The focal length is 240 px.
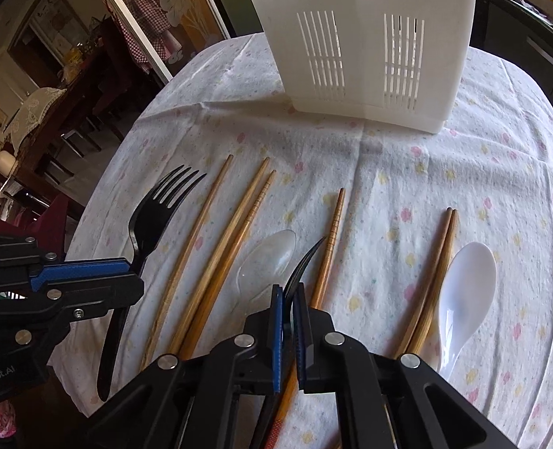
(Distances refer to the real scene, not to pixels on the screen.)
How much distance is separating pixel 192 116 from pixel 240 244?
0.177 meters

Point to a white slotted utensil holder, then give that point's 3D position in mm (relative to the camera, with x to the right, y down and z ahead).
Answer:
(365, 45), at (54, -113, 114)

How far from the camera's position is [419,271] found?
12.1 centimetres

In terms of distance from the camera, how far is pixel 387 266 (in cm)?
12.8

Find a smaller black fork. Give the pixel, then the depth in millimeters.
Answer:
[303,262], 136 millimeters

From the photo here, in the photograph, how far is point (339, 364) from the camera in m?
0.068

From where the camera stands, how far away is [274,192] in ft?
0.557

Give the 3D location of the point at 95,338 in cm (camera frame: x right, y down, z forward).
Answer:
(-16.9, 10.3, 16.1)

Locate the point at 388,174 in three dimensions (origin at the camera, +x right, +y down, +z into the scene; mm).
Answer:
(75, -34, 150)

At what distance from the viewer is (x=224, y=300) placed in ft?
0.480

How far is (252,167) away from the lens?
0.609ft

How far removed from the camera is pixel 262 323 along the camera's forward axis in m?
0.092

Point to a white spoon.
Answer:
[468,286]

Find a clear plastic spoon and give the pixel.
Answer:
(270, 254)

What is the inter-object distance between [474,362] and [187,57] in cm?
143.5

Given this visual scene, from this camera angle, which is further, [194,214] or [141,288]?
[194,214]

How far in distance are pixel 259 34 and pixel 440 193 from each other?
1.279 feet

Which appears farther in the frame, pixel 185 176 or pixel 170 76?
pixel 170 76

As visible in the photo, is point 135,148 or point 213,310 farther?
point 135,148

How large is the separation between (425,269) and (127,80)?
5.986 ft

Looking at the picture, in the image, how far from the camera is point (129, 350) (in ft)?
0.484
